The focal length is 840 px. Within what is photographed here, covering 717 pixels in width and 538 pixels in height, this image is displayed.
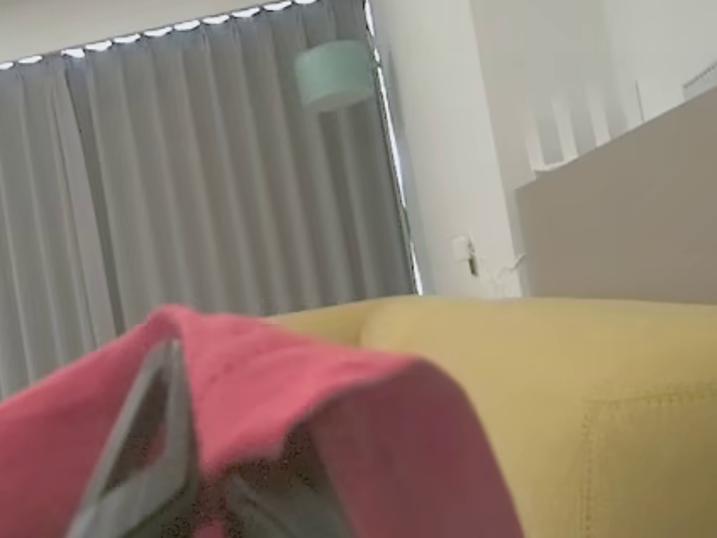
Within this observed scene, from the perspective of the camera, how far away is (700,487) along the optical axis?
543mm

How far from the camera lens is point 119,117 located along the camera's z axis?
12.625 ft

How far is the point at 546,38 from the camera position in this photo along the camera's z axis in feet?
6.283

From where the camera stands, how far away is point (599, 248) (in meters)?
1.410

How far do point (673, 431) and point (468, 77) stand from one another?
1.619 metres

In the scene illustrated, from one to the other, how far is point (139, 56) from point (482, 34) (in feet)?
7.857

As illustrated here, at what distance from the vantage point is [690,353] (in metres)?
0.604

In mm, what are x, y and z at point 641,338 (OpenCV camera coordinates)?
(204, 52, 662)

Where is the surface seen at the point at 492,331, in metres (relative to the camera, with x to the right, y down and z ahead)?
(0.155, 0.076, 1.040)

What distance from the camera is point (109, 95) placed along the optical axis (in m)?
3.853

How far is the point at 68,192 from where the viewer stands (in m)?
3.797

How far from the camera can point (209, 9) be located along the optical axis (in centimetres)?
387.2

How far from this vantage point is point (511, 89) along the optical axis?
6.248 ft

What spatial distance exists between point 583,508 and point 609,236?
33.19 inches

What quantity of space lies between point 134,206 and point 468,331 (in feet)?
9.656

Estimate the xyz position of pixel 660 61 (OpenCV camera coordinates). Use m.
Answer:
(0.554, -0.387, 1.704)
